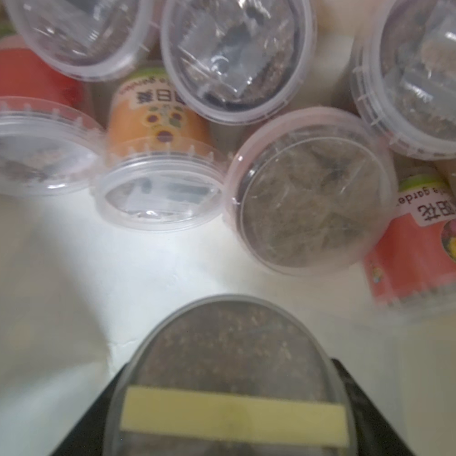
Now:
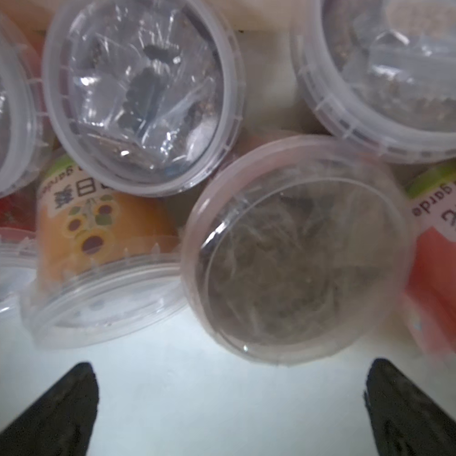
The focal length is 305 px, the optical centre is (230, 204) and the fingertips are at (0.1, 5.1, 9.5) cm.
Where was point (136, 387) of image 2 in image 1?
[147, 279]
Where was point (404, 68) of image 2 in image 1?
[424, 89]
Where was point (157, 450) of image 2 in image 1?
[153, 330]
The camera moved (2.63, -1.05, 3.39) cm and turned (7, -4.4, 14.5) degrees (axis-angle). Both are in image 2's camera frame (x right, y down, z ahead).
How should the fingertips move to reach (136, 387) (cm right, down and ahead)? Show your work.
In image 1: (147, 279)
Lens distortion: small
Without the rotation = (147, 279) rotated by (-7, 4.4, -14.5) degrees = (195, 334)
Parallax in x = 195 - 136 = 59 px
Pixels from centre = 195 - 230 = -35 px
Depth = (focal length · move right - pixels from centre · move ahead) / parallax = (305 · 2.63 - (-35) · 3.39) / 59 = (802.15 - (-118.65)) / 59 = 920.8 / 59 = 15.6 cm
Right of the camera ≈ -4.8 cm
Down from the camera ≈ 8.7 cm
From the fingertips = (right, down, depth) - fingertips = (-4.8, 8.7, 15.6) - (0.1, 5.1, 9.5) = (-4.9, 3.6, 6.1) cm
Would closing now pinch that exact spot? no
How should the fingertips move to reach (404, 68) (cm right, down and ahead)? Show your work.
In image 1: (424, 89)
Lens distortion: small, but non-square pixels can throw off triangulation
Depth ≈ 9.2 cm
Right of the camera ≈ 5.3 cm
Down from the camera ≈ -3.9 cm
From the fingertips = (right, down, depth) - fingertips = (5.3, -3.9, 9.2) - (0.1, 5.1, 9.5) = (5.2, -9.0, -0.3) cm
Would closing now pinch that exact spot? no
